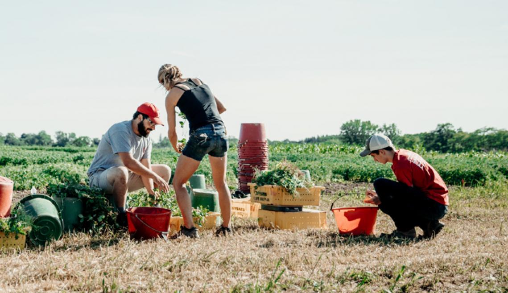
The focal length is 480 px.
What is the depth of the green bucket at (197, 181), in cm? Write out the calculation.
Edge pixels: (189, 181), (205, 181)
Physical span ~ 25.8 cm
Apparent span = 205 - 189 = 16 px
Depth = focal length * physical span / apparent span = 480 * 25.8 / 16 = 774.0 cm
